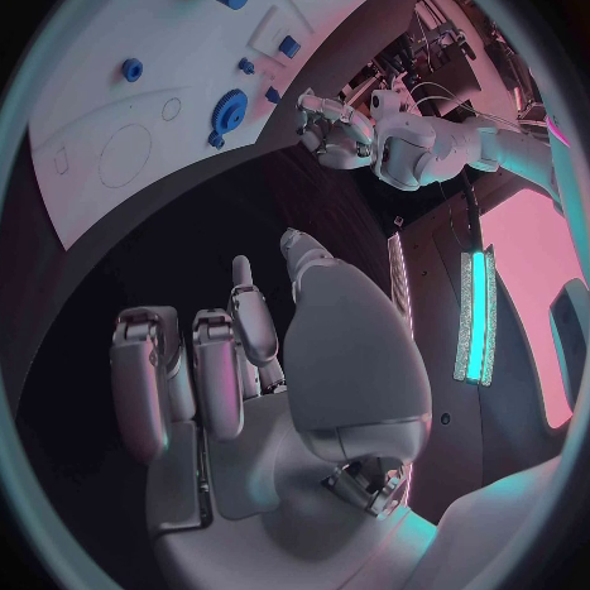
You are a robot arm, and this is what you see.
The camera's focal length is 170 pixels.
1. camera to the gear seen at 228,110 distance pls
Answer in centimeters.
17.7 centimeters
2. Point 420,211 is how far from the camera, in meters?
2.203 meters
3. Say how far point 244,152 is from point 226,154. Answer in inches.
3.2 inches
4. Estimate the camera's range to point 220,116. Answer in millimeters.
177 millimeters
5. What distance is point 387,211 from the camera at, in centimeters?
251.5 centimeters
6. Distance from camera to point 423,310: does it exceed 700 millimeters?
yes
